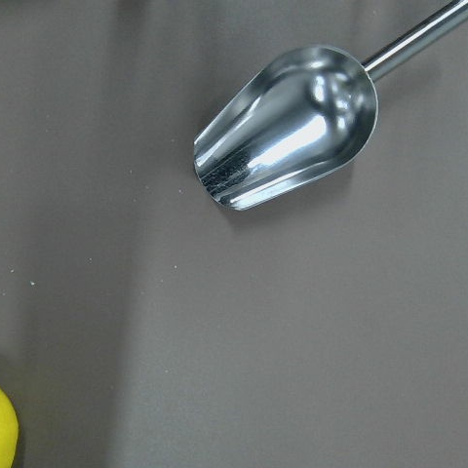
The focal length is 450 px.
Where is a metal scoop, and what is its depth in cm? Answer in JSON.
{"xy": [301, 119], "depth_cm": 35.5}
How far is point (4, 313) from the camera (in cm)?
36.9
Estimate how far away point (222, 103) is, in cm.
37.8
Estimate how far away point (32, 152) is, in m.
0.373
